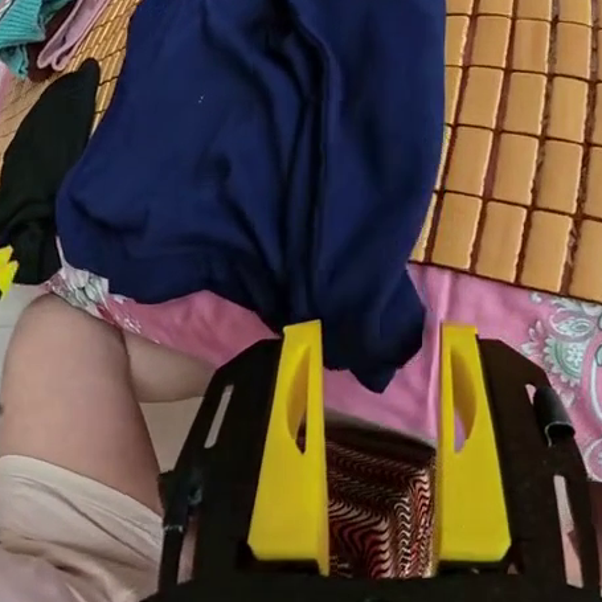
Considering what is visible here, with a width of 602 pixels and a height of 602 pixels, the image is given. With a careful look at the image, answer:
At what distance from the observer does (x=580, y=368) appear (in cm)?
14.2

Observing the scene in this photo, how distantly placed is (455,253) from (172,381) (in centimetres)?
48.4

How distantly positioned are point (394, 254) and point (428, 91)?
89 mm

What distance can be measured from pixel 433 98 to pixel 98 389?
0.445 metres

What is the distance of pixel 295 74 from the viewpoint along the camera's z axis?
20.7 centimetres

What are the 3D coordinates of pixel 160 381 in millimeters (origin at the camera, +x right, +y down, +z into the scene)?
(-214, 116, 535)

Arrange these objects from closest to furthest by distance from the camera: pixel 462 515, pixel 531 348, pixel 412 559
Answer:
pixel 462 515, pixel 531 348, pixel 412 559

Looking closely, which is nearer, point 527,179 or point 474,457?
point 474,457

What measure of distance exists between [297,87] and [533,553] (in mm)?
243

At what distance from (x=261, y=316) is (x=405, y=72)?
16.5cm

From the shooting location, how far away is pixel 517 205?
0.523 feet

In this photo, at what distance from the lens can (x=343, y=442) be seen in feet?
1.893

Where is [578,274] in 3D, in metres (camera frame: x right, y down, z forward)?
(0.130, -0.015, 0.141)

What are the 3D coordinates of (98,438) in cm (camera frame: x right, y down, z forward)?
(-23.3, 14.6, 37.2)

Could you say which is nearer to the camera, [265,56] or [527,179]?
[527,179]

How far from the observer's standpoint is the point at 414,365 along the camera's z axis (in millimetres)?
188

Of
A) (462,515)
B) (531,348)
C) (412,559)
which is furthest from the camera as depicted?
(412,559)

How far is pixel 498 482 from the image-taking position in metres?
0.059

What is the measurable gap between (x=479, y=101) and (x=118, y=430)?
18.14 inches

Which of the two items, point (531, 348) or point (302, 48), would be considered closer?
point (531, 348)

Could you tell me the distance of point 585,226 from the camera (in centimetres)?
14.0

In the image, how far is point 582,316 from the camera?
143 mm

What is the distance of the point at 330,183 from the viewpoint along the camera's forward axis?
7.44 inches
